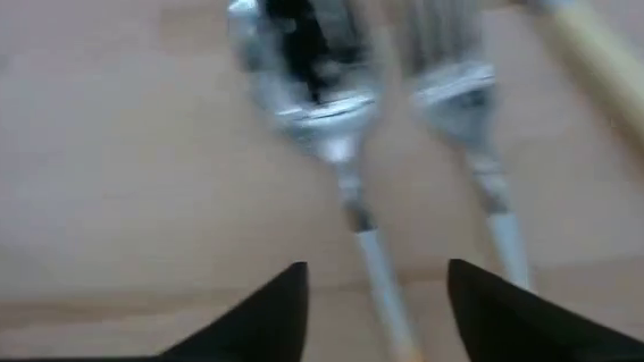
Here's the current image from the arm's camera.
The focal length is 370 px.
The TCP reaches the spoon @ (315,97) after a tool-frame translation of 1.9 cm left, 4.8 cm up and 3.0 cm forward.
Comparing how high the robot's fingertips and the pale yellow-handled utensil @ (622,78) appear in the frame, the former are lower.
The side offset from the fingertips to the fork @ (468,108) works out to 3.6 cm right.
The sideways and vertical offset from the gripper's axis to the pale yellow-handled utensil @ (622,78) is 9.2 cm right and 5.4 cm up.
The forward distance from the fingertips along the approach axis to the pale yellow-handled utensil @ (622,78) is 4.5 cm.
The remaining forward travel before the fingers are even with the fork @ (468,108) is 4.0 cm.
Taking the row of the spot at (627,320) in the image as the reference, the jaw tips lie above it.
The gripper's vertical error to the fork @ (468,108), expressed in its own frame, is 4.4 cm up.
